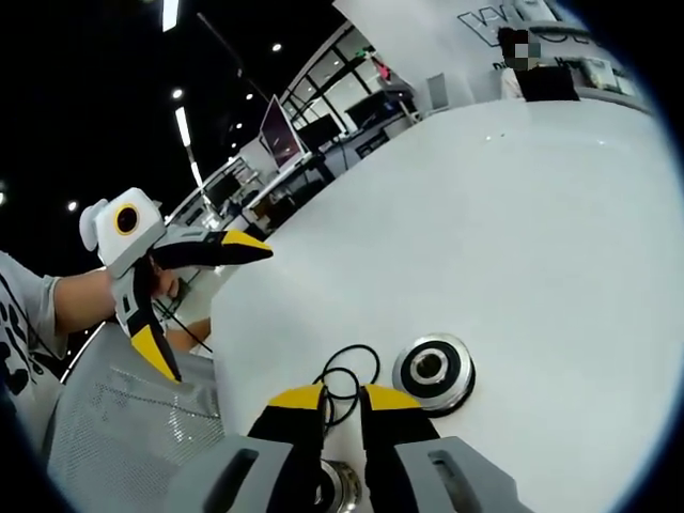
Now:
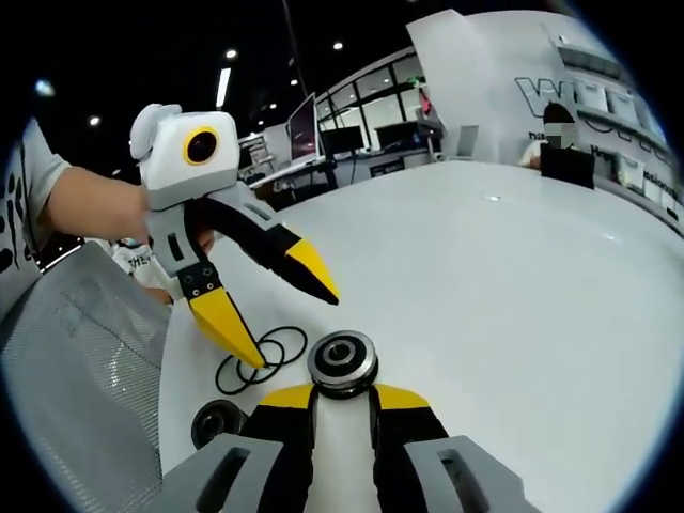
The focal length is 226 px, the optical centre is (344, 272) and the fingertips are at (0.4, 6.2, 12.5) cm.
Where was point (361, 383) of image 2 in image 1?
[464, 392]
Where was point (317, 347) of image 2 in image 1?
[400, 366]
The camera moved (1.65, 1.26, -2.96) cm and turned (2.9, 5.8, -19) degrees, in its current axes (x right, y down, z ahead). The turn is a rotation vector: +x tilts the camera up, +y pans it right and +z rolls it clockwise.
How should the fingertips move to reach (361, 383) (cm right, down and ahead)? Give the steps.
Match in image 1: (464, 392)
Lens distortion: too large to triangulate
Depth by eye ~ 11.7 cm
Right of the camera ~ 1.0 cm
Down from the camera ~ 6.3 cm
From the fingertips = (right, down, depth) - fingertips = (1.0, 6.3, 11.7) - (0.4, 6.2, 12.5) = (0.6, 0.1, -0.8) cm
Is that point where the fingertips would close? yes
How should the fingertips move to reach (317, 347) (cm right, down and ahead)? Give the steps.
Match in image 1: (400, 366)
Lens distortion: too large to triangulate
Depth by eye ~ 13.7 cm
Right of the camera ~ -1.7 cm
Down from the camera ~ 4.8 cm
From the fingertips = (right, down, depth) - fingertips = (-1.7, 4.8, 13.7) - (0.4, 6.2, 12.5) = (-2.1, -1.4, 1.2) cm
Is that point where the fingertips would close? maybe
